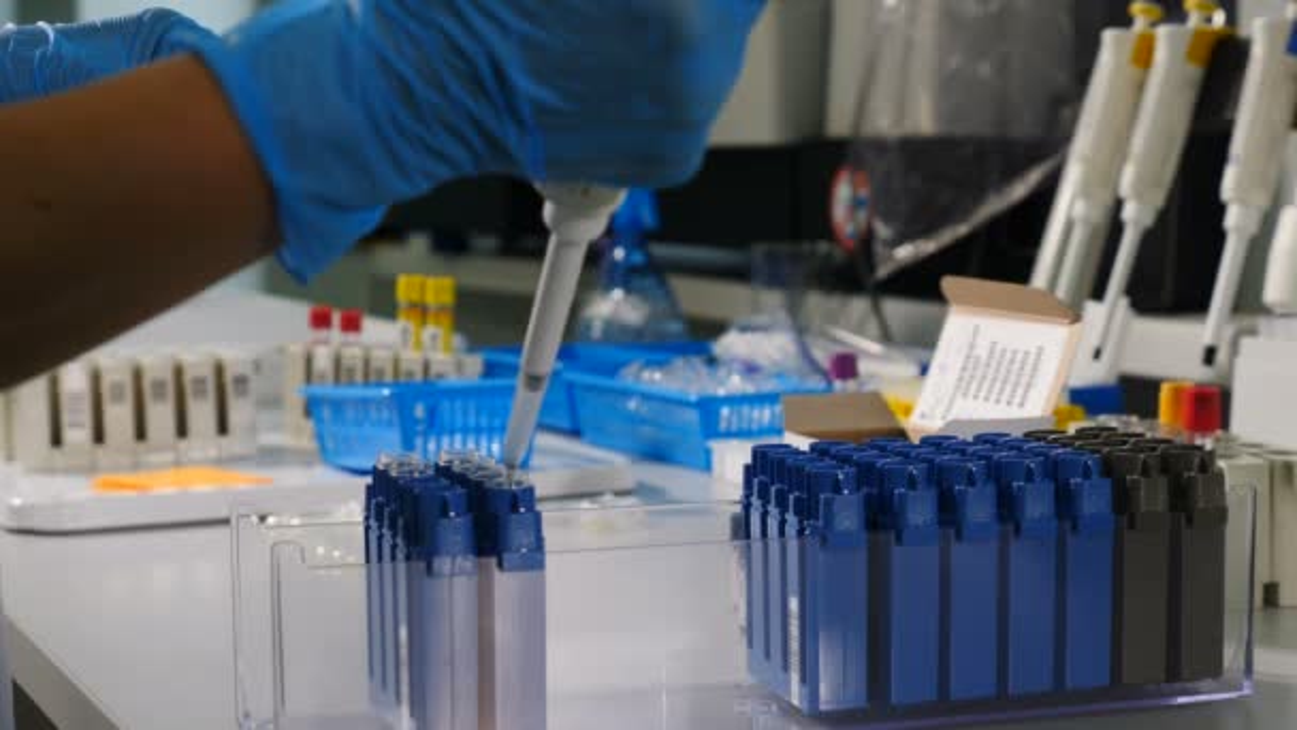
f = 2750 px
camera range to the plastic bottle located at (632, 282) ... 7 ft.
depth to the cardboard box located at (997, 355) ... 4 ft.
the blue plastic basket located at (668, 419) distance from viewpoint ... 5 ft.
